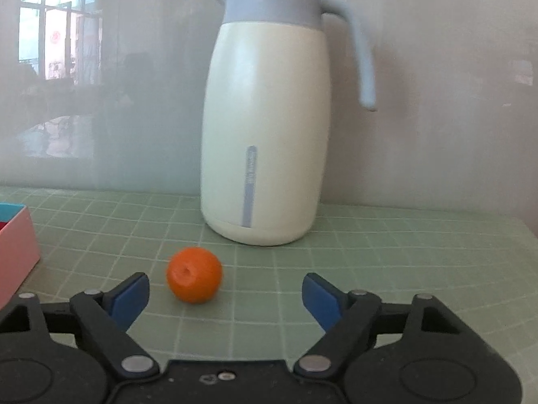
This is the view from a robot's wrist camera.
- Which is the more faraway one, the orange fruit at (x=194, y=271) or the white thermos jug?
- I'd go with the white thermos jug.
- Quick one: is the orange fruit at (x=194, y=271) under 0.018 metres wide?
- No.
